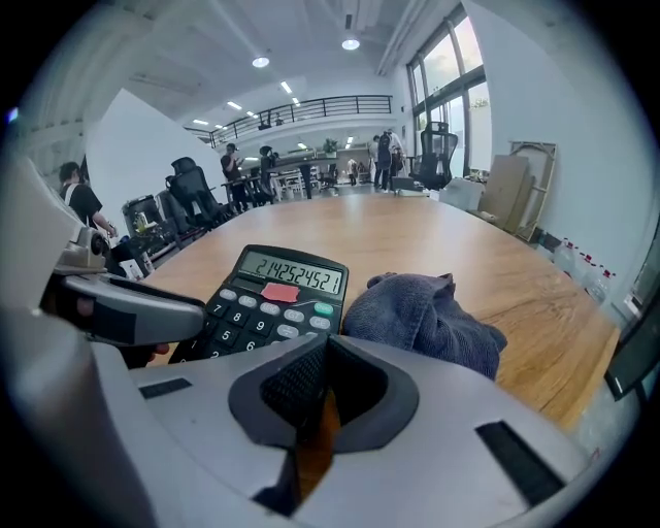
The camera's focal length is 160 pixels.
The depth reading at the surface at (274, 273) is 15.0 cm.
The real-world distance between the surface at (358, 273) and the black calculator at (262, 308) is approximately 13.6 cm.
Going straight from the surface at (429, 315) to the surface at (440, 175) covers 229.3 cm.
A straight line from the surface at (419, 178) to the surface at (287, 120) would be 564.1 cm long.
